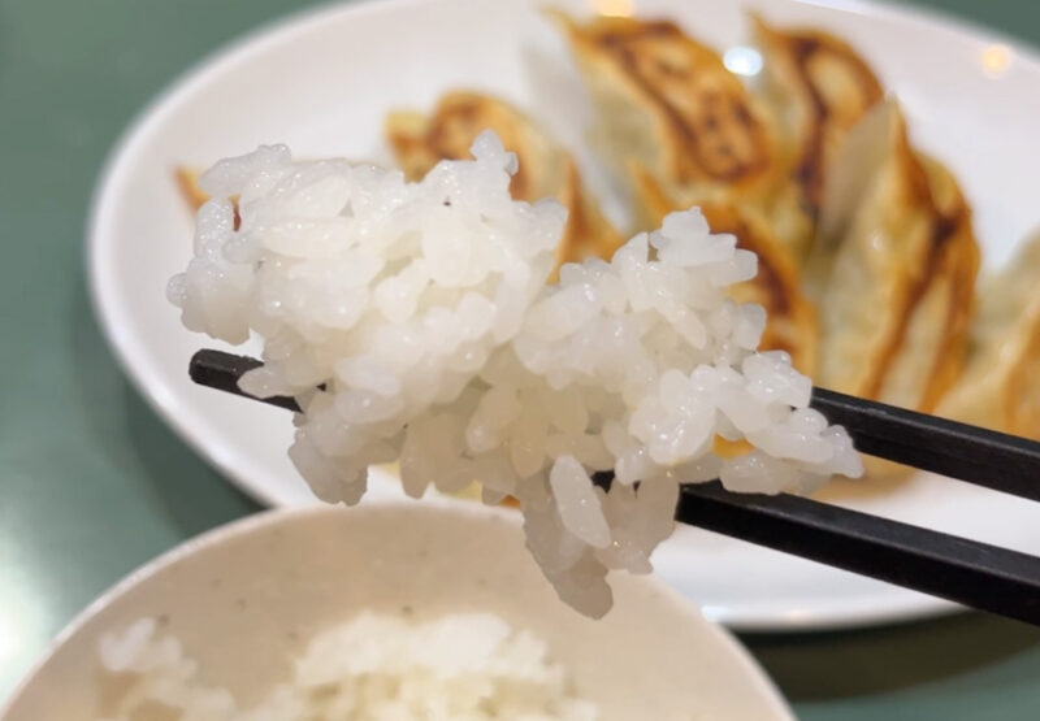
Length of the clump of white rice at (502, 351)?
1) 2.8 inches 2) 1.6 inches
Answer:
1
